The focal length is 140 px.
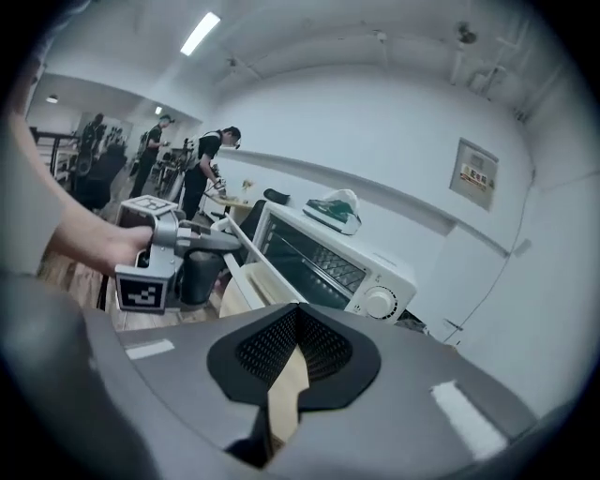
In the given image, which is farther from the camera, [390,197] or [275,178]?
[275,178]

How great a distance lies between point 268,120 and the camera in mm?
1665

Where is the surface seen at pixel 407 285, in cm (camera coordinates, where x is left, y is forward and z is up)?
(-14.9, 16.5, -7.0)

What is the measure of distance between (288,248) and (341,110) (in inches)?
62.95

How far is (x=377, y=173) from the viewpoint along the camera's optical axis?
1.07 m

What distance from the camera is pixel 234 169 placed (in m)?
2.18

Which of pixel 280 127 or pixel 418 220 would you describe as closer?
pixel 418 220

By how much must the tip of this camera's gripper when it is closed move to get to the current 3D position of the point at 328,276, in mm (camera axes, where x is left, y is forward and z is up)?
(-111, 406, -100)

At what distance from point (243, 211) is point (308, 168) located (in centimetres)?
110.5

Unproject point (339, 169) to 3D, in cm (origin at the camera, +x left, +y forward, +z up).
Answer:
(-36.3, 122.2, 61.5)

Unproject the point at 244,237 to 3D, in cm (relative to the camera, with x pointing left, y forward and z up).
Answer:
(9.3, 22.2, -0.4)

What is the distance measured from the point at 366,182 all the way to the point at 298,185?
743 mm

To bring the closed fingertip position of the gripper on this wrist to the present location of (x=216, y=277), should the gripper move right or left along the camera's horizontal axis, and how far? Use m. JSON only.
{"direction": "left", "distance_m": 0.120}

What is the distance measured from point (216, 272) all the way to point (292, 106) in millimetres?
2169

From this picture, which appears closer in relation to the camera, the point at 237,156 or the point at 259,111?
the point at 259,111

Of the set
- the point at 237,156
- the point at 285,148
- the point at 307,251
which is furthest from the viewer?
the point at 237,156

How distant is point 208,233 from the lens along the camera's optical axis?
181mm

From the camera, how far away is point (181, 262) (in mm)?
129

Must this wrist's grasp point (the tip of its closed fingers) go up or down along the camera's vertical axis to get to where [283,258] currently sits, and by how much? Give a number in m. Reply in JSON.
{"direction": "down", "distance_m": 0.033}

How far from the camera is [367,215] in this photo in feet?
4.06

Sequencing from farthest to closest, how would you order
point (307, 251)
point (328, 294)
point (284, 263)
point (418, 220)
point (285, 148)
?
point (285, 148)
point (418, 220)
point (307, 251)
point (284, 263)
point (328, 294)

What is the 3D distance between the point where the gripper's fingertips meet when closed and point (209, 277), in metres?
0.15

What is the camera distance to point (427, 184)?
2.862ft

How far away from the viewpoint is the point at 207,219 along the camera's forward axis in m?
2.57

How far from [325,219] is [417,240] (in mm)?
1160

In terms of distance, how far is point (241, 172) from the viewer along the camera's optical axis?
208.5cm

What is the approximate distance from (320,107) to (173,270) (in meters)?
1.95
